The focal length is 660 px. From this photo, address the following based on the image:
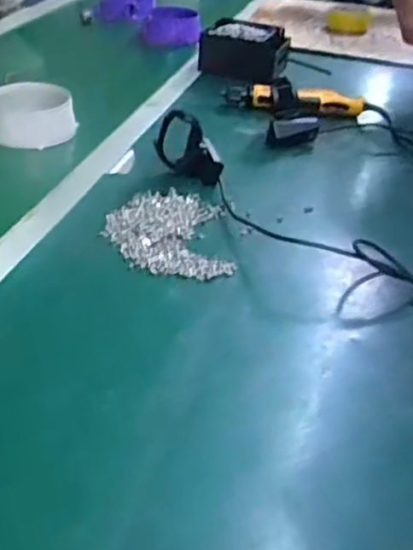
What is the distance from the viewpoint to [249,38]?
1112mm

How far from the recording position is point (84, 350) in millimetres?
550

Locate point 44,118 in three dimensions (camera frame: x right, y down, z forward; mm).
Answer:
(-215, -209, 857)

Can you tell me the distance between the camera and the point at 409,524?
447mm

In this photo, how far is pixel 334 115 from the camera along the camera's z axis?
1.007 metres

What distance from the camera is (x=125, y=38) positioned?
1.335 meters

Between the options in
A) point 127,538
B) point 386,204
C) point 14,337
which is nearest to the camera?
point 127,538

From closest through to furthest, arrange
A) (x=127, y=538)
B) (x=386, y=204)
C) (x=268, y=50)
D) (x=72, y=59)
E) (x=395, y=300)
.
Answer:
(x=127, y=538) → (x=395, y=300) → (x=386, y=204) → (x=268, y=50) → (x=72, y=59)

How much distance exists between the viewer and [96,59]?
4.462ft

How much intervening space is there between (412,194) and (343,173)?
0.096 metres

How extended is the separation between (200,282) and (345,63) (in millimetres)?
777

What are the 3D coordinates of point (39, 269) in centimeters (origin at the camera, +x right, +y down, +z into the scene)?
(-16.2, -0.5, 63.8)

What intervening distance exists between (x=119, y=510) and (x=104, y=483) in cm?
2.0

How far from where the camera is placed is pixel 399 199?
81.6 cm

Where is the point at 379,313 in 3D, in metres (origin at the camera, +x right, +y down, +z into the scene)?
(0.159, 0.034, 0.642)

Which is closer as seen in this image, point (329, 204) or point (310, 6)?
point (329, 204)

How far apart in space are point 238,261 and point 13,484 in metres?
0.332

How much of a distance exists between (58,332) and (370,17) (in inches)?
42.99

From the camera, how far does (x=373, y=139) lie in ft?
3.156

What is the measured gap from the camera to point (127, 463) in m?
0.470

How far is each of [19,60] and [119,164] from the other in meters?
0.746

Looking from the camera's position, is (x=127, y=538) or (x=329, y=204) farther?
(x=329, y=204)
